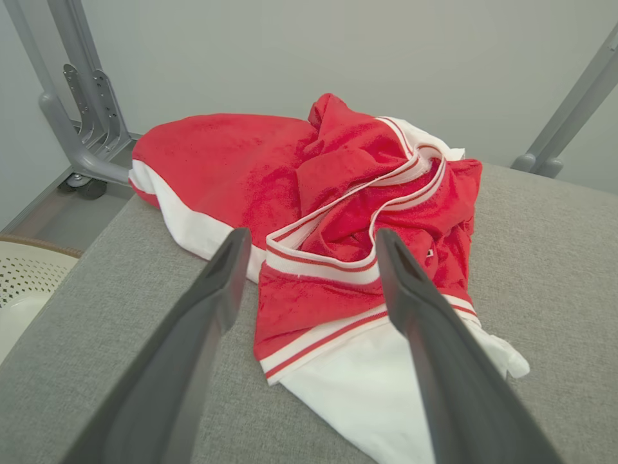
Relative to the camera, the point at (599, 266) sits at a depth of 30cm.
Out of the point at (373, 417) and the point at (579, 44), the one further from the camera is the point at (579, 44).
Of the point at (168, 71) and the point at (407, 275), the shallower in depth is the point at (407, 275).
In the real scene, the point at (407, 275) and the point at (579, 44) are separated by 70cm, point to point.
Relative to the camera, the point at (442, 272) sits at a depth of 24cm.
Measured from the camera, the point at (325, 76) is 63cm away.
